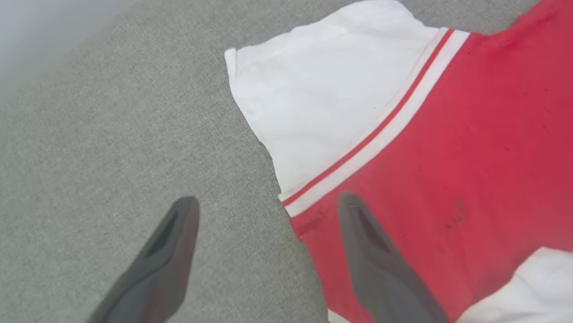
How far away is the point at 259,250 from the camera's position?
8.99 inches

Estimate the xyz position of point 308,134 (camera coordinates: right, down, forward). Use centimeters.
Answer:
(1.6, -1.9, 24.5)

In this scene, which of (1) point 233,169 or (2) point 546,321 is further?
(1) point 233,169

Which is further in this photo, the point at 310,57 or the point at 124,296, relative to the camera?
the point at 310,57

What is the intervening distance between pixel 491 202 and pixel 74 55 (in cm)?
36.3

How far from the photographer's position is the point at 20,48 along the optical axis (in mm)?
440

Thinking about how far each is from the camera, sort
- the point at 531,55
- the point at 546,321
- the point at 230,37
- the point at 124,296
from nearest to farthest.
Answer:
the point at 124,296
the point at 546,321
the point at 531,55
the point at 230,37

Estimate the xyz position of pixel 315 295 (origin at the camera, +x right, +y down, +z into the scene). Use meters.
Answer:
(0.019, 0.084, 0.215)

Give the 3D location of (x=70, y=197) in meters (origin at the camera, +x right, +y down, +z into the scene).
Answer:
(-0.164, 0.027, 0.264)

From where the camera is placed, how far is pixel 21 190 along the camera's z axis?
0.275 metres

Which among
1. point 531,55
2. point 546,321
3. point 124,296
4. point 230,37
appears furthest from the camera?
point 230,37

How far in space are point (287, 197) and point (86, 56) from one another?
0.232 metres

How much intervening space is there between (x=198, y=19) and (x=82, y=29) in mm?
252

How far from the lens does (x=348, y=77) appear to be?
25.3 cm

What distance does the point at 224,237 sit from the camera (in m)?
0.234

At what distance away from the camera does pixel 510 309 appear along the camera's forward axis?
0.184m

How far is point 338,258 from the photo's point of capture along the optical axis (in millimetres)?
214

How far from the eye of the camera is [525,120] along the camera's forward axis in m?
0.228

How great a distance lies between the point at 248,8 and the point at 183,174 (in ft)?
0.484

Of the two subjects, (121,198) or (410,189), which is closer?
(410,189)

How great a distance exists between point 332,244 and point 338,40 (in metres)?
0.147

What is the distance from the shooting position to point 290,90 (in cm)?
25.6

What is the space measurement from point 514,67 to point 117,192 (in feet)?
0.969
